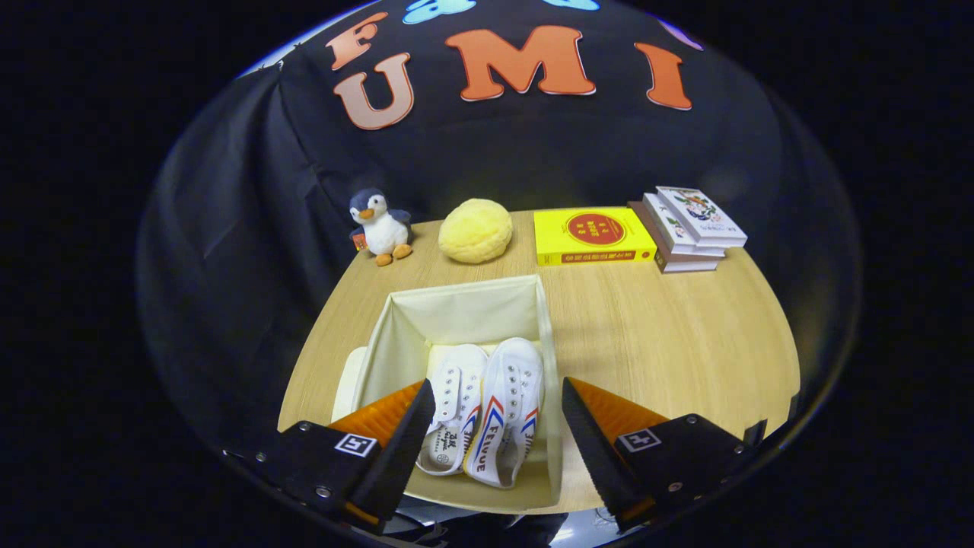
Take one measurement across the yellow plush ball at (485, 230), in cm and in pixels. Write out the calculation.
Real size ~ 15.6 cm
Opposite edges: (440, 230), (512, 230)
Size in the image = 512 - 440 = 72 px
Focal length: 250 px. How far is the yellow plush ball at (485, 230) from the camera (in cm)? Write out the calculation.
Distance = focal length * real size / size in the image = 250 * 15.6 / 72 = 54.2 cm
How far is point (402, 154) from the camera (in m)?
0.699
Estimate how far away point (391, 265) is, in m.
0.646
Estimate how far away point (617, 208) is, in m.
0.584
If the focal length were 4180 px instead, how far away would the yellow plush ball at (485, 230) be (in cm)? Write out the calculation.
Distance = focal length * real size / size in the image = 4180 * 15.6 / 72 = 905.7 cm
